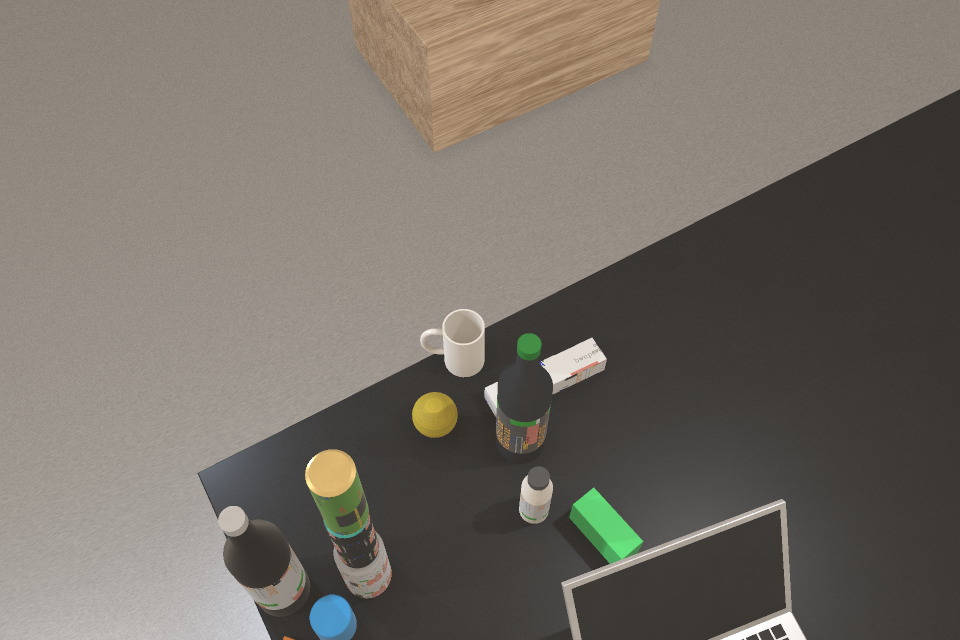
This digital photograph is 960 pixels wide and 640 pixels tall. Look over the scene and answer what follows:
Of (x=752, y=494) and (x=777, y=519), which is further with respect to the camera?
(x=752, y=494)

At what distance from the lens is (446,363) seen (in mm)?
1410

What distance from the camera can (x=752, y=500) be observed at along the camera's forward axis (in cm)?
130.5

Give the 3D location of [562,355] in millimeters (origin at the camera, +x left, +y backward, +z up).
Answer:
(-131, -1392, -56)

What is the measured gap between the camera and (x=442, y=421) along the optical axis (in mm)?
1309

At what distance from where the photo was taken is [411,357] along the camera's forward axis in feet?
7.669

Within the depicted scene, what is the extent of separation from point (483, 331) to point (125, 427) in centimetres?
129.8

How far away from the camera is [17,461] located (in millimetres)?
2183

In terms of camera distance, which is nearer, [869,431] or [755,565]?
[755,565]

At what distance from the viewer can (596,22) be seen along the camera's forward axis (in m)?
2.644

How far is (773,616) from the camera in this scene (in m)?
1.203

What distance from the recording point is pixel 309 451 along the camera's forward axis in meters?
1.347

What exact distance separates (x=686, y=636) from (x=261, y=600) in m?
0.563

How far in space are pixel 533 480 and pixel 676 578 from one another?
22.1cm

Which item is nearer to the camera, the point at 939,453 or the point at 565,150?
the point at 939,453

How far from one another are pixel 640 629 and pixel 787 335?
0.577 meters

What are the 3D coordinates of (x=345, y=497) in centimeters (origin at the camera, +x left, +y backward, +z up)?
(14.1, -92.1, -18.6)

